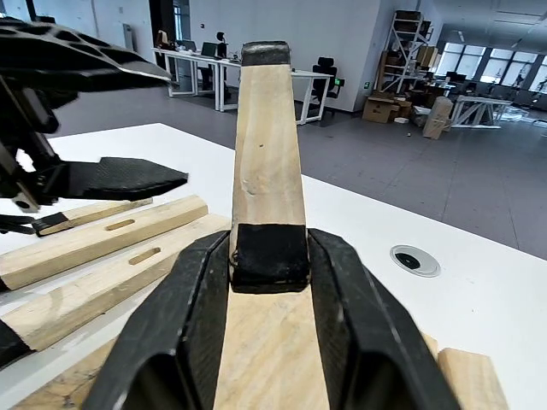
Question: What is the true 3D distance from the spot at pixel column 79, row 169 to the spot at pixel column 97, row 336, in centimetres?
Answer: About 13.8 centimetres

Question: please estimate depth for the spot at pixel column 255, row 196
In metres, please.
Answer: About 0.106 metres

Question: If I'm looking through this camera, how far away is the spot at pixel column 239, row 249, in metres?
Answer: About 0.094 metres

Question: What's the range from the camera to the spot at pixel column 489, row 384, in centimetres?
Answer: About 18.6 centimetres

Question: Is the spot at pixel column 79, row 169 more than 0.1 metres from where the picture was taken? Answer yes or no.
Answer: Yes

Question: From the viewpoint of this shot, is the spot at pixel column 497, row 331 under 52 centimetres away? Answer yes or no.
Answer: Yes

